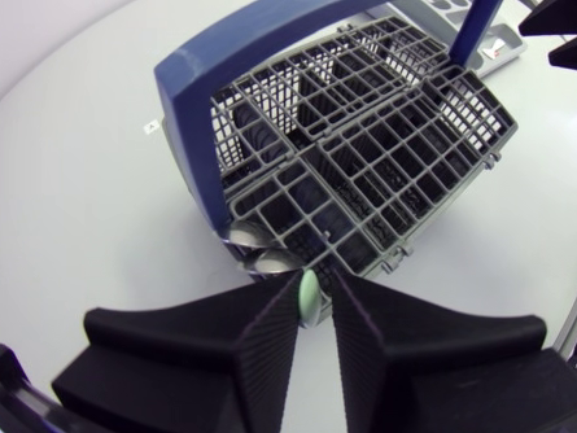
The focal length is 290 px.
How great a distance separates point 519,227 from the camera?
26.7cm

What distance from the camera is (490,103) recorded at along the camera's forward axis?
175 millimetres

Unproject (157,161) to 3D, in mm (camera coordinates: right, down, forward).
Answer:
(-142, -57, 291)

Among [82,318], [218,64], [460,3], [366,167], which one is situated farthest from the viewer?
[460,3]

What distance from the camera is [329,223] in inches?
5.80

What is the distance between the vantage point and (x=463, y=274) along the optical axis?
252 millimetres

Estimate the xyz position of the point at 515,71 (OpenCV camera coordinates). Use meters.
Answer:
(0.399, -0.256, 0.359)

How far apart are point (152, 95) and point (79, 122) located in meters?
0.117

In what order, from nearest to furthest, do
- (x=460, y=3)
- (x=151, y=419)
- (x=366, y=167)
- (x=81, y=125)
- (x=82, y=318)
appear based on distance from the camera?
(x=151, y=419) < (x=366, y=167) < (x=82, y=318) < (x=81, y=125) < (x=460, y=3)

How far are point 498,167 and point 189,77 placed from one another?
365 mm

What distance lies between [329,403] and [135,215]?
0.253 meters

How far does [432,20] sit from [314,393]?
521 millimetres

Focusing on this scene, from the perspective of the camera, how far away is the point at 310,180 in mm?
152

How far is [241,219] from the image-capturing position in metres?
0.142

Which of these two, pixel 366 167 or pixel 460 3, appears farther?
pixel 460 3

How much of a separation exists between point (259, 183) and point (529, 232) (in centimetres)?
32.4

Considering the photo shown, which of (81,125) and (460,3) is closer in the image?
(81,125)

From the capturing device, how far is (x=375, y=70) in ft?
0.590

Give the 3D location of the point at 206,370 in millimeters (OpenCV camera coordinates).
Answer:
(-14, 26, 43)

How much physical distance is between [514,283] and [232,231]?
29.9 centimetres

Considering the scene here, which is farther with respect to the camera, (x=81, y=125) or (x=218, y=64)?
(x=81, y=125)

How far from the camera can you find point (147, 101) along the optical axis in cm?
31.9

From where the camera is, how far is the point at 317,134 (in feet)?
0.539
